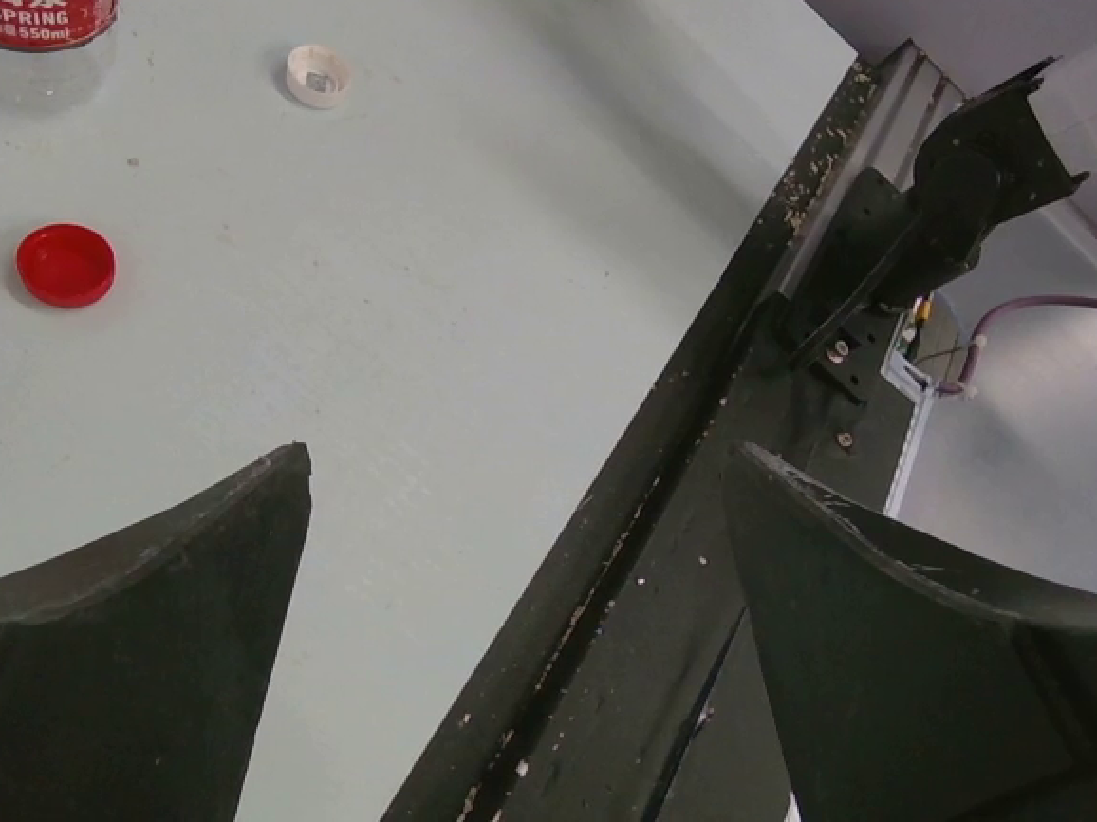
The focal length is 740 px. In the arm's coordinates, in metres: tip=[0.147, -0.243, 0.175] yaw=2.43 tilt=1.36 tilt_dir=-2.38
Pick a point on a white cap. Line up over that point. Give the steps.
White cap: at (317, 73)
Spot straight below the gripper: (341, 592)
Error right in the image ≈ -0.042 m
Error up in the image ≈ 0.251 m
Image right, in the arm's axes = (cos(yaw), sin(yaw)) = (cos(2.43), sin(2.43)) = (-0.757, 0.653)
Image up, in the arm's axes = (-sin(yaw), cos(yaw)) = (-0.653, -0.757)
Move = error right × image right + error up × image up = -0.042 × (-0.757, 0.653) + 0.251 × (-0.653, -0.757) = (-0.132, -0.217) m
Goal = tip + move = (0.147, -0.243) + (-0.132, -0.217) = (0.015, -0.460) m
Distance to move = √((-0.132)² + (-0.217)²) = 0.254 m
Lined up before the move (within 0.02 m)? 0.254 ≥ 0.02, so no
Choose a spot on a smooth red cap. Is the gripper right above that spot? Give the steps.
Smooth red cap: at (65, 261)
Spot straight below the gripper: (341, 592)
Error right in the image ≈ -0.121 m
Error up in the image ≈ 0.115 m
Image right, in the arm's axes = (cos(yaw), sin(yaw)) = (cos(2.43), sin(2.43)) = (-0.757, 0.653)
Image up, in the arm's axes = (-sin(yaw), cos(yaw)) = (-0.653, -0.757)
Move = error right × image right + error up × image up = -0.121 × (-0.757, 0.653) + 0.115 × (-0.653, -0.757) = (0.017, -0.166) m
Goal = tip + move = (0.147, -0.243) + (0.017, -0.166) = (0.164, -0.409) m
Distance to move = √(0.017² + (-0.166)²) = 0.167 m
Lined up (within 0.02 m)? 0.167 ≥ 0.02, so no
